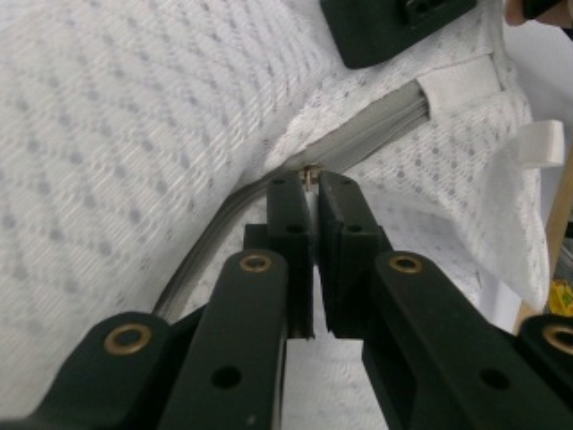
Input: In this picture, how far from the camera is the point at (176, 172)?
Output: about 113mm
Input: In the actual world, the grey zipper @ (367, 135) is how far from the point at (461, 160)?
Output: about 43mm
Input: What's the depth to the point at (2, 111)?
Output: about 100mm
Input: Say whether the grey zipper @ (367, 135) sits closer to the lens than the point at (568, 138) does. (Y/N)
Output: Y
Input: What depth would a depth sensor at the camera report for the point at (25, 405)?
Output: about 84mm
